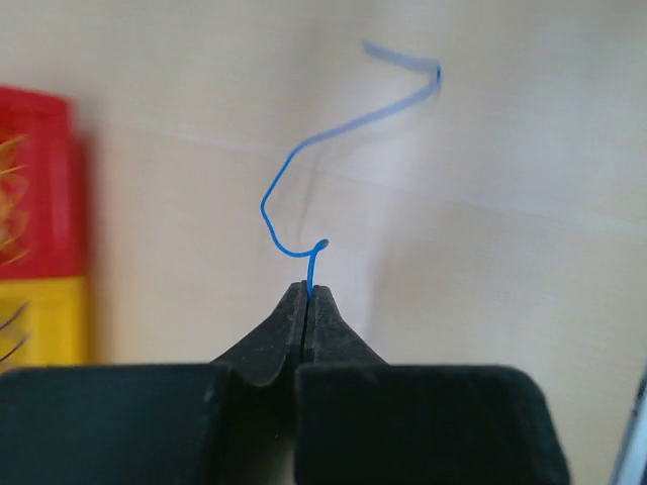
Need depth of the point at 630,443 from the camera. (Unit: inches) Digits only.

8.3

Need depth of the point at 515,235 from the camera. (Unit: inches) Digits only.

8.8

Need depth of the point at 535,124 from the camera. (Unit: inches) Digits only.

8.7

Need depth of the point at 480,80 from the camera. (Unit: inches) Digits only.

9.0

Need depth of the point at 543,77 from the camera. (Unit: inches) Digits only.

8.7

